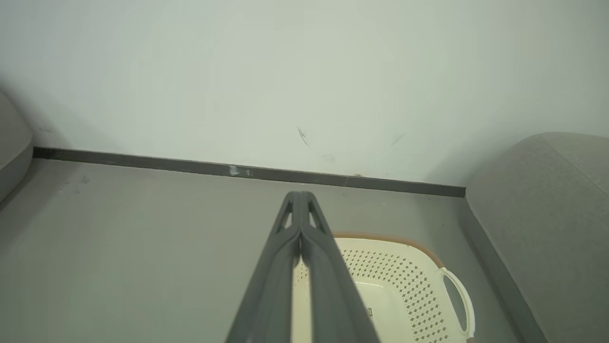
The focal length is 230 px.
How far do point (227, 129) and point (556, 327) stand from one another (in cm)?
85.9

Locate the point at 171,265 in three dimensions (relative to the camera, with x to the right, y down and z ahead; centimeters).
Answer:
(-31.6, 19.7, 54.1)

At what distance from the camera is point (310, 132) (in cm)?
68.0

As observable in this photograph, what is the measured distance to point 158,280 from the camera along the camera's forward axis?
0.512 m

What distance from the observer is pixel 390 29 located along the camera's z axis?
1.574 ft

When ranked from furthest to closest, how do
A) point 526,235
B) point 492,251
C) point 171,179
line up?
point 171,179 → point 492,251 → point 526,235

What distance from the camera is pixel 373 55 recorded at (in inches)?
20.49

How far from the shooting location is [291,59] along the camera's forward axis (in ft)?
1.743

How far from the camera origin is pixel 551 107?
588 millimetres

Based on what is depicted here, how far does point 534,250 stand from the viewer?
454 mm

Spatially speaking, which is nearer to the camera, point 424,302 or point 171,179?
point 424,302

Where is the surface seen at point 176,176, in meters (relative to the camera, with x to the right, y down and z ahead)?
(-0.417, -0.021, 0.744)

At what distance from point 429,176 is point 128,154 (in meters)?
1.032

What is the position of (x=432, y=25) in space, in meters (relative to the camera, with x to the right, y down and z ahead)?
(0.268, -0.332, 0.470)

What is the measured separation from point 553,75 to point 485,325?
635mm

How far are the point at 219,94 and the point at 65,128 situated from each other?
541 mm

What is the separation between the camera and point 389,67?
538 mm

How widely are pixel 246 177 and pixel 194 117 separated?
245 mm

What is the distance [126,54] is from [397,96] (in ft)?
2.198

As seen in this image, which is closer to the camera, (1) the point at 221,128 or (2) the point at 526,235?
(2) the point at 526,235

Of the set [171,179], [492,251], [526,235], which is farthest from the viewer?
[171,179]

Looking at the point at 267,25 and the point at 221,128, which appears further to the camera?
the point at 221,128

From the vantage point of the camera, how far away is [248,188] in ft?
2.473
